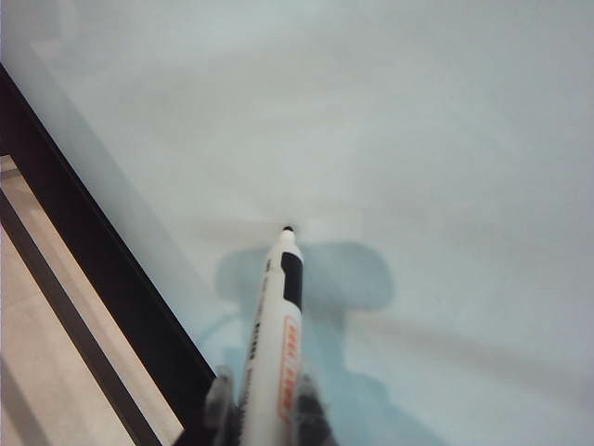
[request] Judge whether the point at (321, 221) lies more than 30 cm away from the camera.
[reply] nope
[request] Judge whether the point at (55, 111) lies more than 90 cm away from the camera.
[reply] nope
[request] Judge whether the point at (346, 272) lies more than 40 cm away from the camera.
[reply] nope
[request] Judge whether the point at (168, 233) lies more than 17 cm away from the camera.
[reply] yep
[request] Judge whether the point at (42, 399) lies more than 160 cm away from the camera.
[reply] nope
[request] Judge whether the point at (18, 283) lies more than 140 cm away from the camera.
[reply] nope
